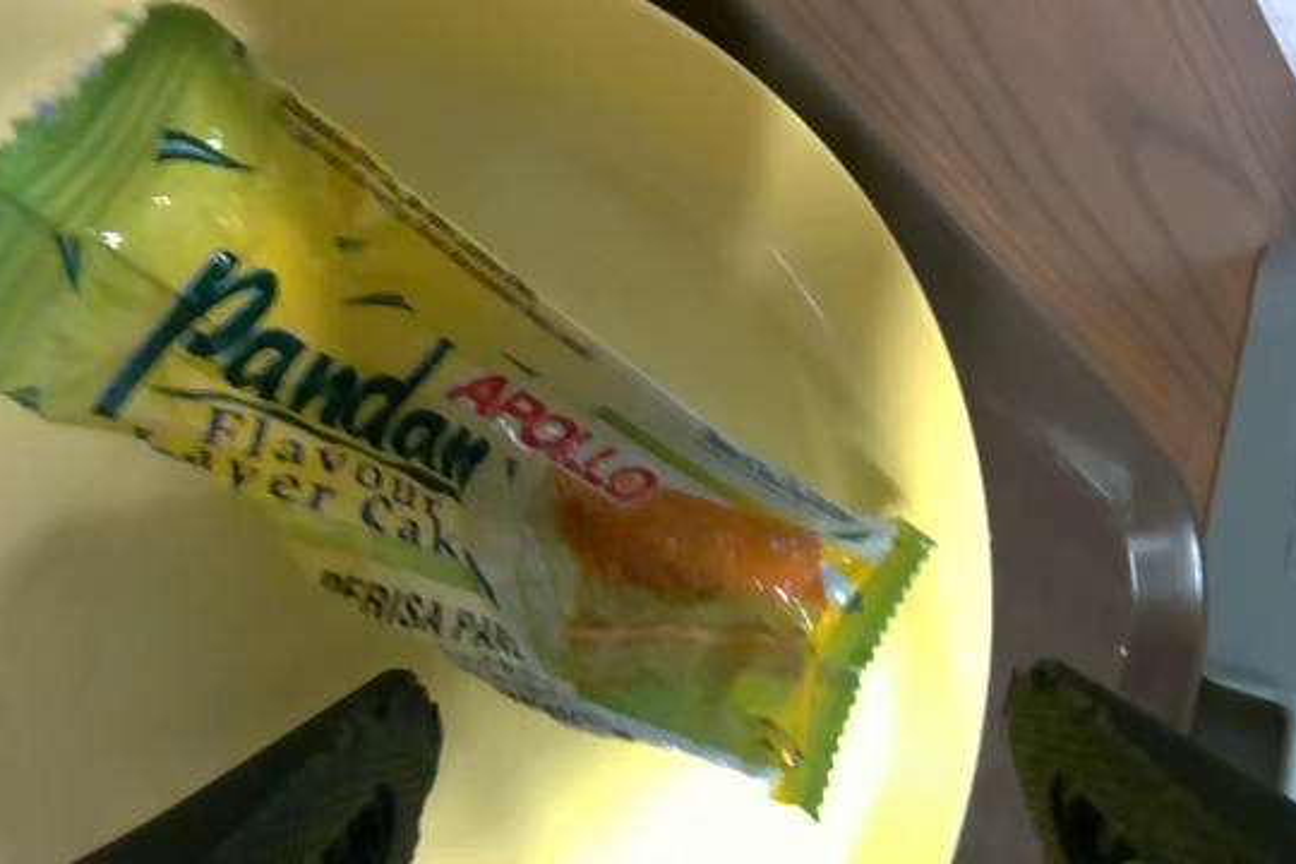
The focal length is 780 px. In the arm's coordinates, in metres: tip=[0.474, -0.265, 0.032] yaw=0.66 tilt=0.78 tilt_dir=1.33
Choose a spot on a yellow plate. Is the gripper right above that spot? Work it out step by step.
Yellow plate: pixel (145, 646)
Where the gripper would land: (616, 666)
Error right in the image ≈ -0.055 m
Error up in the image ≈ 0.009 m
Image right, in the arm's axes = (cos(yaw), sin(yaw)) = (cos(0.66), sin(0.66)) = (0.790, 0.613)
Image up, in the arm's axes = (-sin(yaw), cos(yaw)) = (-0.613, 0.790)
Move = error right * image right + error up * image up = -0.055 * (0.790, 0.613) + 0.009 * (-0.613, 0.790) = (-0.049, -0.027) m
Target = tip + move = (0.474, -0.265) + (-0.049, -0.027) = (0.425, -0.292) m
Distance to move = sqrt((-0.049)^2 + (-0.027)^2) = 0.056 m
Lined up (within 0.02 m)? 0.056 >= 0.02, so no
